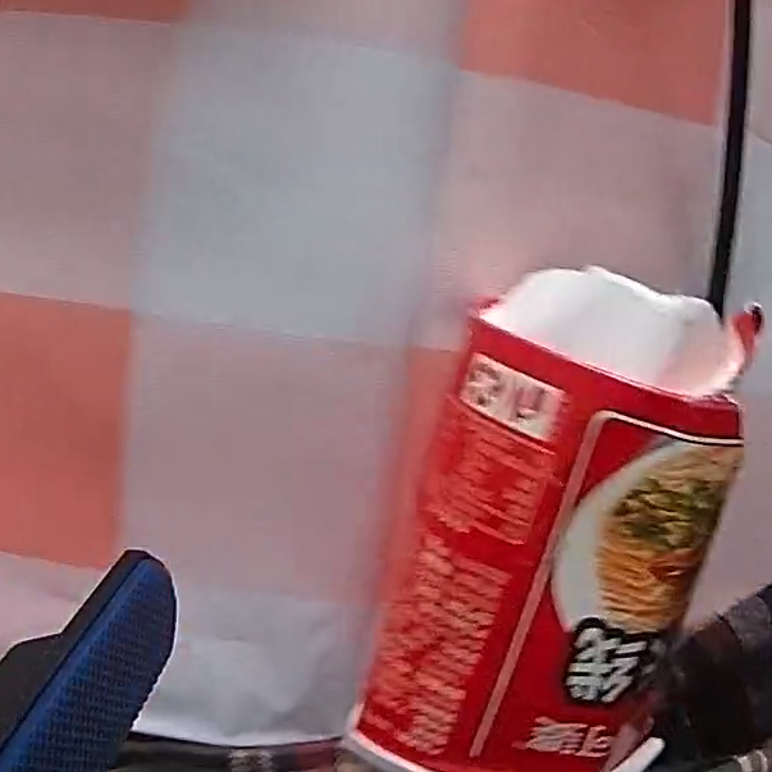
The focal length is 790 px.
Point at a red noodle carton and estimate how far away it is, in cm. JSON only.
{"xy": [587, 441], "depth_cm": 12.0}
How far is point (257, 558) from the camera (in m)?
0.157
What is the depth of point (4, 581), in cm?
14.5
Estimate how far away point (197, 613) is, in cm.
15.5
